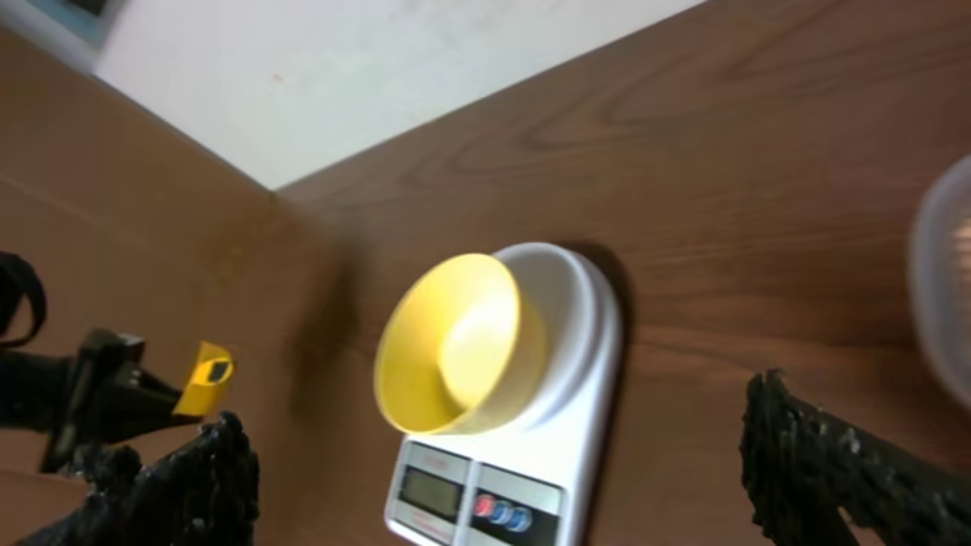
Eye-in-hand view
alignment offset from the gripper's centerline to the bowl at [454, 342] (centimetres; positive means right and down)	(-2.1, 12.5)
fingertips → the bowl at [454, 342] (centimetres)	26.5
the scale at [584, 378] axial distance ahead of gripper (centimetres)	16.5
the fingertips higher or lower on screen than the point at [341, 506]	higher
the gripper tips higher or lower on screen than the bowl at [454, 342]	lower
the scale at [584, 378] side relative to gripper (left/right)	right
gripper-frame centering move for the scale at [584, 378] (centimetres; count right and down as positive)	(6.0, 10.6)
